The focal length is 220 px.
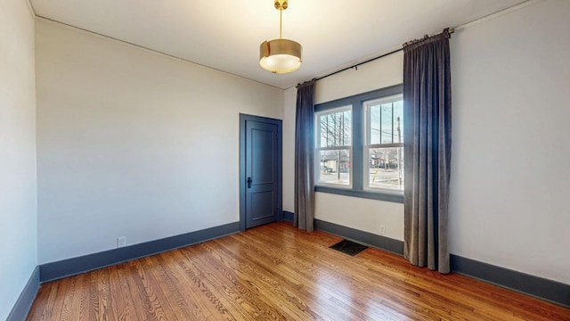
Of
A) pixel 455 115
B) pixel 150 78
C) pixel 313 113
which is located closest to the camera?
pixel 455 115

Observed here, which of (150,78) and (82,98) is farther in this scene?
(150,78)

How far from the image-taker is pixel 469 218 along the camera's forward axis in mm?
2514

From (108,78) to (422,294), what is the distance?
440 centimetres

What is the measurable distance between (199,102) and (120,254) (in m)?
2.42

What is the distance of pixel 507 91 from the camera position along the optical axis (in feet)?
7.48

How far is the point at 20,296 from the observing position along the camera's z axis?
1.88m

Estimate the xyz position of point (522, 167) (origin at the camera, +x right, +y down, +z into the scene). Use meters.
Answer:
(2.41, 0.07, 2.21)

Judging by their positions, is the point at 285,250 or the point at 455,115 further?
the point at 285,250

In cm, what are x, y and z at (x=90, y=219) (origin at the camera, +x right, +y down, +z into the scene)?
(-238, 72, 265)

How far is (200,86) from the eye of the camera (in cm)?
360

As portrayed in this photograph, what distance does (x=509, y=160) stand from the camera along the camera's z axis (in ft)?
7.45

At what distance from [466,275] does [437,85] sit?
225 cm

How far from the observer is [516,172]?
2.24 metres

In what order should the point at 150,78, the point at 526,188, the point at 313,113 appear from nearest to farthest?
the point at 526,188 → the point at 150,78 → the point at 313,113

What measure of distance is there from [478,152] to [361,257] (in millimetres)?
1925

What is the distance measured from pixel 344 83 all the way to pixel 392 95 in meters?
0.88

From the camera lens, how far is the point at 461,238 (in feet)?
8.41

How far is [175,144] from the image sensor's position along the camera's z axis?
3.32 meters

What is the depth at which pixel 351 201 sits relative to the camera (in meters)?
3.69

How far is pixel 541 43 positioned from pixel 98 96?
487 centimetres

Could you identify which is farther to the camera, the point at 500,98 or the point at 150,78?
the point at 150,78

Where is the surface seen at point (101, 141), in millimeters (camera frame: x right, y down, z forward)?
(-2306, -240, 2723)
